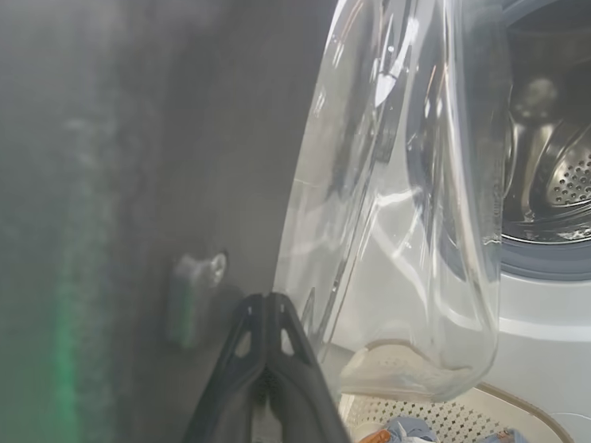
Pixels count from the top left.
[INFO] the surface at (x=545, y=25) compared to the surface at (x=387, y=413), nearer: surface at (x=545, y=25)
[INFO] the surface at (x=514, y=330) range from camera (cm): 51.8
[INFO] the surface at (x=577, y=295) depth estimate (cm): 48.2
[INFO] the surface at (x=573, y=11) or the surface at (x=531, y=186) farther away: surface at (x=531, y=186)
